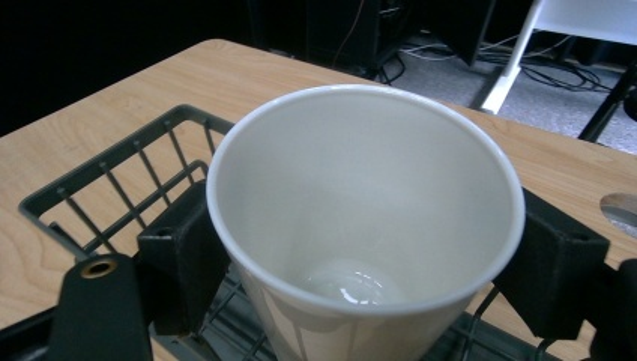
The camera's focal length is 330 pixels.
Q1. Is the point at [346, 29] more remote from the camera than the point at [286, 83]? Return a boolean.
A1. True

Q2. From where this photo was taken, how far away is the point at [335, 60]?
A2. It's roughly 145.7 centimeters from the lens.

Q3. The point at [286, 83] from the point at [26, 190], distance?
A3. Roughly 28.2 centimeters.

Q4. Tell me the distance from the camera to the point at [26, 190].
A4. It's 28.7 centimeters away.

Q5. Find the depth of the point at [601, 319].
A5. Around 6.3 centimeters.

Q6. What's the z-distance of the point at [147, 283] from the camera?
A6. About 6.8 centimeters.

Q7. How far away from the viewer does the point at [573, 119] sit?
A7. About 134.8 centimeters.

